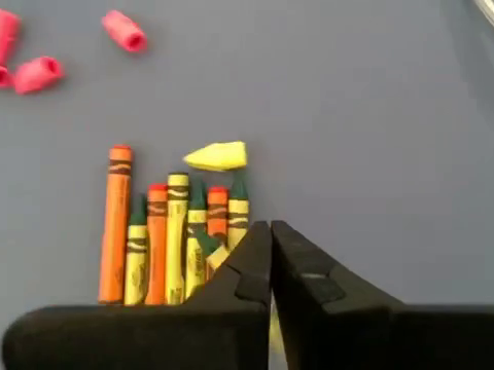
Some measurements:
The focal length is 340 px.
Give the lateral move that would center the gripper on the yellow crayon at (177, 180). Round it. 4 cm to the left, more or less.
How much more must the gripper move forward for its fingers to be level with the yellow crayon at (177, 180)? Round it. About 4 cm.
